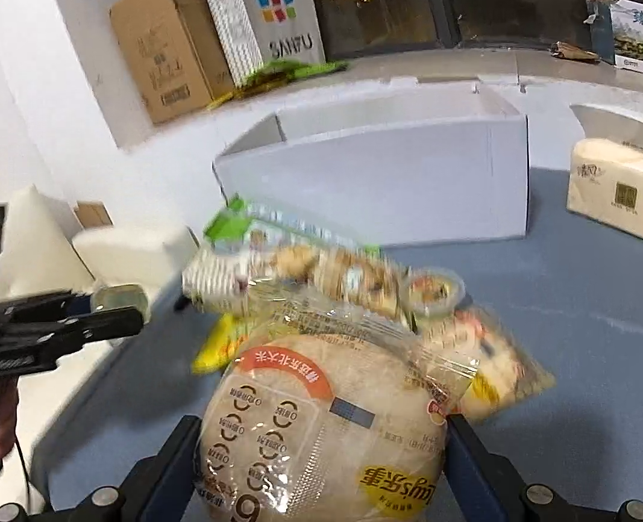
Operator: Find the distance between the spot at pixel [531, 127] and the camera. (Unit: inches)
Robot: 16.6 in
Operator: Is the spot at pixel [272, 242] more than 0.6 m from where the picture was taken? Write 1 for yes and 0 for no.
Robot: 0
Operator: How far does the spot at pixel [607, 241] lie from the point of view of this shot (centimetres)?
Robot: 28.5 cm
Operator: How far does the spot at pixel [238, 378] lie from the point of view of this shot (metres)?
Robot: 0.097 m
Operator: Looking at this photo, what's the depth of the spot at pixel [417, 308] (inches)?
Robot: 9.5 in
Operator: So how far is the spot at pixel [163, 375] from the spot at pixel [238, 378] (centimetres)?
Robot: 23.5 cm
